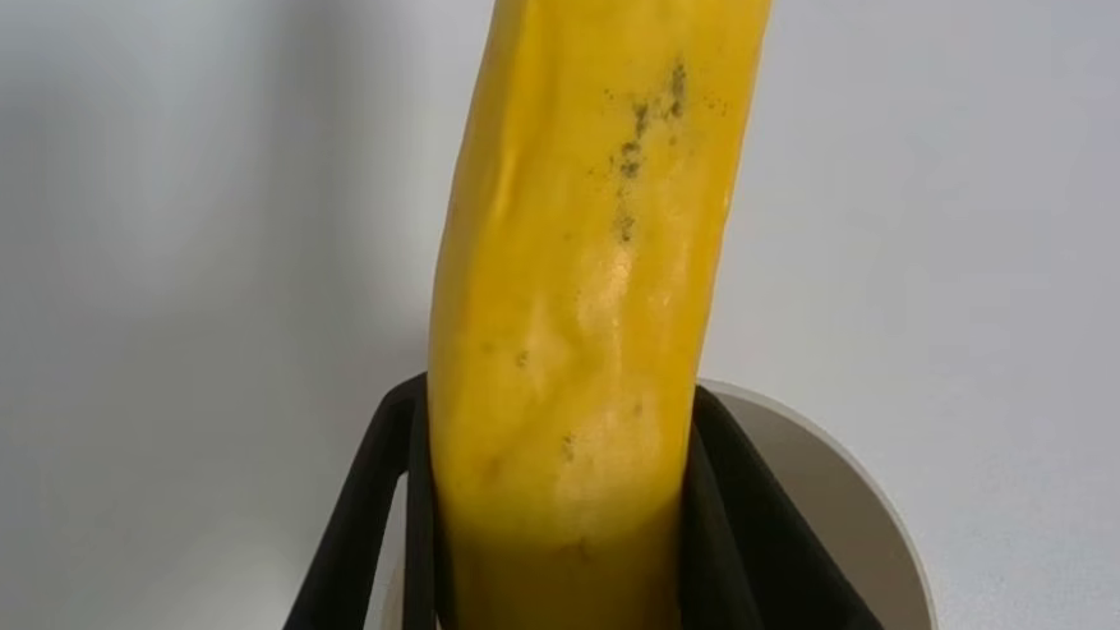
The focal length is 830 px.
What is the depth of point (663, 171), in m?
0.087
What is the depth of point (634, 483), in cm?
9.4
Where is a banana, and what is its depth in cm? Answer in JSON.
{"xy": [617, 72], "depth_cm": 8.4}
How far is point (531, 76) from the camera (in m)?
0.086
